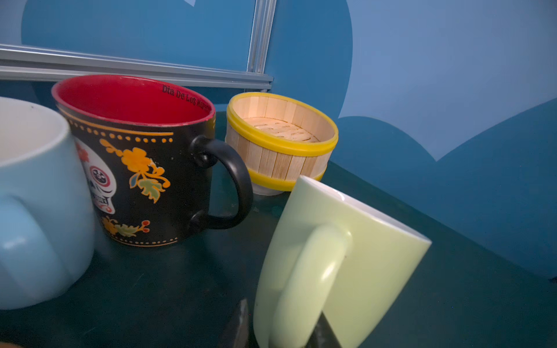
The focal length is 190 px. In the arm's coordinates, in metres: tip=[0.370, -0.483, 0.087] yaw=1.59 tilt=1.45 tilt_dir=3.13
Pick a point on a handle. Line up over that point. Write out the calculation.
Handle: at (209, 150)
Spot straight below the gripper: (275, 299)
Offset right in the image ≈ -0.054 m
Offset up in the image ≈ 0.069 m
Image right, in the arm's axes = (cos(yaw), sin(yaw)) = (cos(1.59), sin(1.59)) = (-0.019, 1.000)
Image up, in the arm's axes = (-sin(yaw), cos(yaw)) = (-1.000, -0.019)
Move = offset right × image right + offset up × image up = -0.054 × (-0.019, 1.000) + 0.069 × (-1.000, -0.019) = (-0.068, -0.055) m
Goal = tip + move = (0.370, -0.483) + (-0.068, -0.055) = (0.302, -0.538) m
Distance to move = √((-0.068)² + (-0.055)²) = 0.087 m
Lined up before the move (within 0.02 m)? 0.087 ≥ 0.02, so no
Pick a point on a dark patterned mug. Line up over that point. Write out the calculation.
Dark patterned mug: at (149, 150)
Spot straight below the gripper: (275, 299)
Offset right in the image ≈ -0.085 m
Offset up in the image ≈ 0.058 m
Image right, in the arm's axes = (cos(yaw), sin(yaw)) = (cos(1.59), sin(1.59)) = (-0.019, 1.000)
Image up, in the arm's axes = (-sin(yaw), cos(yaw)) = (-1.000, -0.019)
Move = offset right × image right + offset up × image up = -0.085 × (-0.019, 1.000) + 0.058 × (-1.000, -0.019) = (-0.056, -0.086) m
Goal = tip + move = (0.370, -0.483) + (-0.056, -0.086) = (0.314, -0.569) m
Distance to move = √((-0.056)² + (-0.086)²) = 0.103 m
Lined up before the move (within 0.02 m)? 0.103 ≥ 0.02, so no
